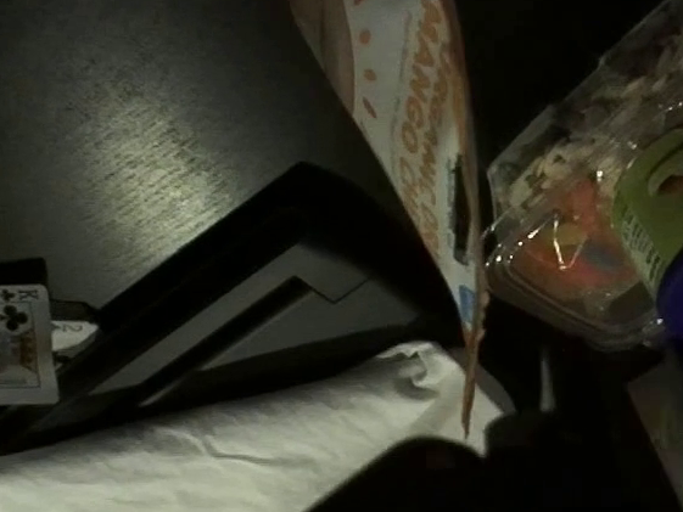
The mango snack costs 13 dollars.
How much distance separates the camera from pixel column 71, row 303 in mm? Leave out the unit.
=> 494
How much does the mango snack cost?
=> The mango snack costs 13 dollars.
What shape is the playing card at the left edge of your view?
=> Rectangular
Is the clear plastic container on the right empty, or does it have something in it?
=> It has something in it
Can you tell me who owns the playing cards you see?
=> Can't tell from the photo
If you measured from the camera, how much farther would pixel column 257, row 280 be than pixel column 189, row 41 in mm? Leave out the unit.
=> 64
